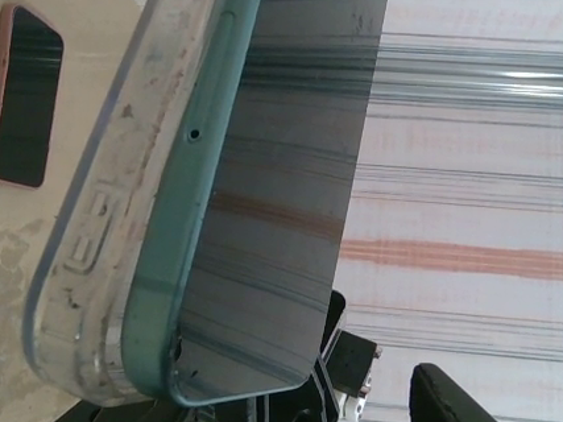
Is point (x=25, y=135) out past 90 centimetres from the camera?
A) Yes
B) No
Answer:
B)
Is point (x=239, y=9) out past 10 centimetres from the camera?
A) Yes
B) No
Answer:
B)
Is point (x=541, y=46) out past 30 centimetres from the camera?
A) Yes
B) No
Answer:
A)
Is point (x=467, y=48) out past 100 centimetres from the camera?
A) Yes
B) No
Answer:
B)
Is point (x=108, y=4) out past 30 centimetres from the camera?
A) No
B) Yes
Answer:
B)
